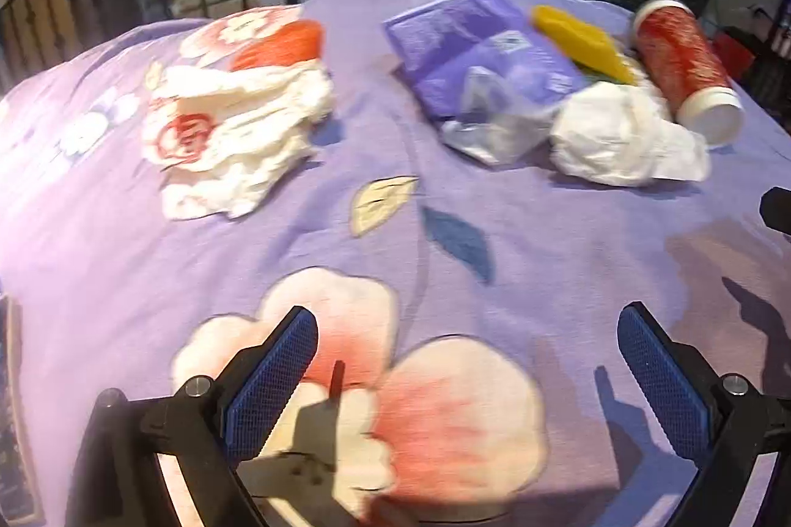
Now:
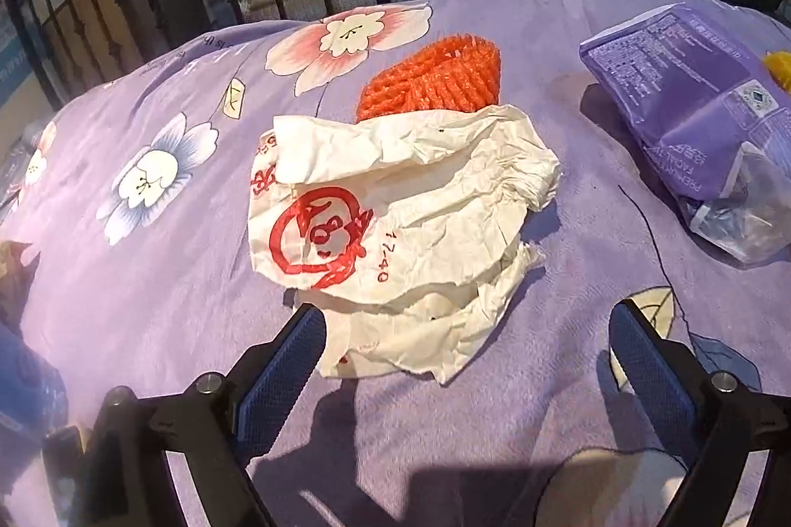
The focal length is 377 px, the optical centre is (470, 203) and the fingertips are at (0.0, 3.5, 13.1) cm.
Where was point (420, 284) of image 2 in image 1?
[230, 157]
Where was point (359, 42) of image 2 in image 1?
[247, 33]
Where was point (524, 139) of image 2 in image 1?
[317, 78]
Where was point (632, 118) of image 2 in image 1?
[409, 67]
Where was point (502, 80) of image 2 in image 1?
[323, 50]
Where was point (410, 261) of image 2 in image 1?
[228, 146]
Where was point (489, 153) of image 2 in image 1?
[292, 89]
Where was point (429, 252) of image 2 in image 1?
[239, 141]
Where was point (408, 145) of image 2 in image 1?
[239, 82]
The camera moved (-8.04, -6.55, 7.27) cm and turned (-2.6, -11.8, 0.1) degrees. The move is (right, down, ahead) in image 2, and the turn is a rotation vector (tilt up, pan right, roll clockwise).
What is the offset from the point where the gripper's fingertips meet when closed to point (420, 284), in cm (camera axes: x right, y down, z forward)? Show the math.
Same point in image 1: (230, 157)
Lens distortion: too large to triangulate
Depth ≈ 13.5 cm
Right of the camera = (x - centre x) * depth / focal length = (420 - 470) * 13.5 / 377 = -1.8 cm
Down from the camera = (y - centre y) * depth / focal length = (284 - 203) * 13.5 / 377 = 2.9 cm
Offset = (right, down, depth) - fingertips = (-1.8, 2.9, 13.5) - (0.0, 3.5, 13.1) = (-1.8, -0.6, 0.4) cm
Would closing now pinch that exact spot? maybe
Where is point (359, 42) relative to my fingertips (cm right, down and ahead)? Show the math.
Same point in image 1: (247, 33)
Lens distortion: too large to triangulate
Depth ≈ 29.5 cm
Right of the camera ≈ -9.6 cm
Down from the camera ≈ -13.9 cm
Offset = (right, down, depth) - fingertips = (-9.6, -13.9, 29.5) - (0.0, 3.5, 13.1) = (-9.6, -17.4, 16.4) cm
Would closing now pinch that exact spot? no
